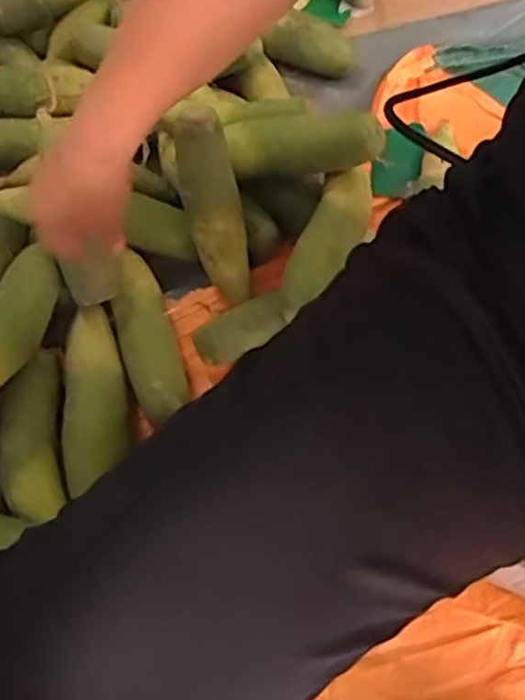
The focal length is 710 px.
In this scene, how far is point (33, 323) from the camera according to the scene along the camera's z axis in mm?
670

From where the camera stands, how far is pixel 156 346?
0.686m

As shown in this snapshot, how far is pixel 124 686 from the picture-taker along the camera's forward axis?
24.3 centimetres

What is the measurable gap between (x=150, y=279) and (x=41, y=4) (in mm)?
407

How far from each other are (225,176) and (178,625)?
51.5 cm

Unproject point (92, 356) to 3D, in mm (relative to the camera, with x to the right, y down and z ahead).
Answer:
(-165, 3, 696)

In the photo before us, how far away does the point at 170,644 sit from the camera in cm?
25.0

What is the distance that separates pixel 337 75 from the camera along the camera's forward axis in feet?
2.985

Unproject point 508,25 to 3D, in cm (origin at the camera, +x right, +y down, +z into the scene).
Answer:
(35.1, -46.5, 98.4)

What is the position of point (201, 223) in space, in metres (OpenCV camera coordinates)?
(-0.061, -0.128, 0.699)

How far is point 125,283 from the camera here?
27.86 inches

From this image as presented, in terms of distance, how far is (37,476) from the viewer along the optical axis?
0.644 metres

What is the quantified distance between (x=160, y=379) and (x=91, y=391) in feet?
0.218

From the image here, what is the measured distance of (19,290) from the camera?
2.219 feet

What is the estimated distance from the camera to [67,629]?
0.250m
